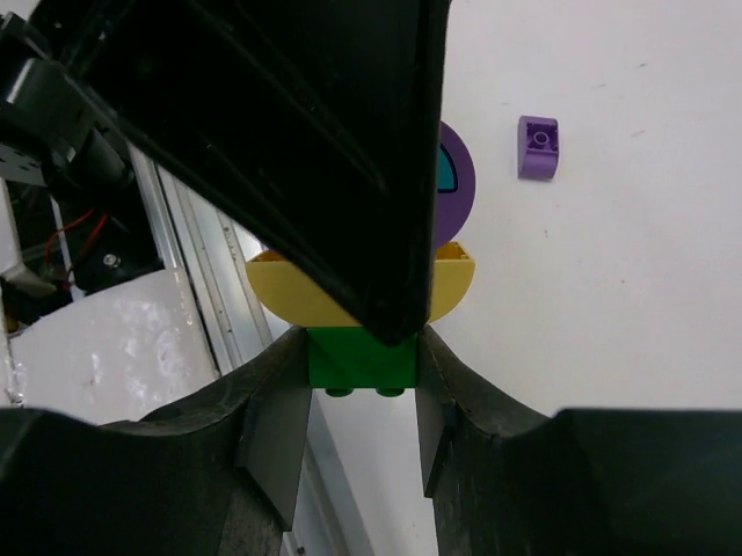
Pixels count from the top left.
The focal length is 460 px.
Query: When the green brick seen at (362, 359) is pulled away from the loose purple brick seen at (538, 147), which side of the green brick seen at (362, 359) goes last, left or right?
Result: right
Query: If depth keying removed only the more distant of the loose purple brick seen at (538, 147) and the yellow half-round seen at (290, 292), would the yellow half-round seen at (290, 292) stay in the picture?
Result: yes
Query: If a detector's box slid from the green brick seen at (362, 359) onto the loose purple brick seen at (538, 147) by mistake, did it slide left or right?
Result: right
